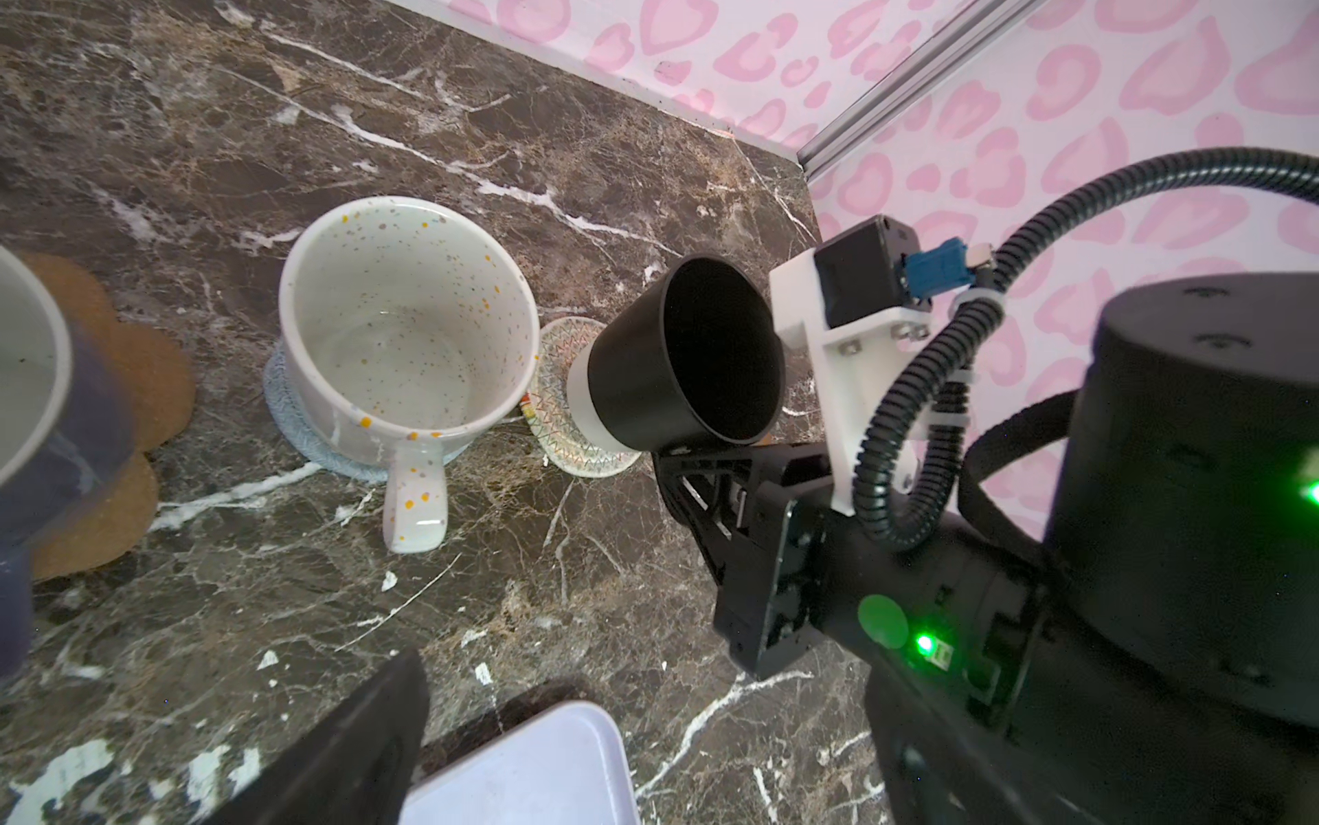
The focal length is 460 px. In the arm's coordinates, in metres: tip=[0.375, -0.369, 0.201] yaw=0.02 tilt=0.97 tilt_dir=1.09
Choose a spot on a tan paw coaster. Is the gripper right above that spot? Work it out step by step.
Tan paw coaster: at (144, 356)
Going straight down, the gripper lands at: (424, 626)
Error right in the image ≈ -0.129 m
Error up in the image ≈ 0.105 m
Image right, in the arm's axes = (cos(yaw), sin(yaw)) = (cos(0.02), sin(0.02)) = (1.000, 0.020)
Image up, in the arm's axes = (-sin(yaw), cos(yaw)) = (-0.020, 1.000)
Move = error right × image right + error up × image up = -0.129 × (1.000, 0.020) + 0.105 × (-0.020, 1.000) = (-0.131, 0.102) m
Target = tip + move = (0.375, -0.369) + (-0.131, 0.102) = (0.244, -0.267) m
Distance to move = √((-0.131)² + 0.102²) = 0.166 m
Lined up (within 0.02 m)? 0.166 ≥ 0.02, so no
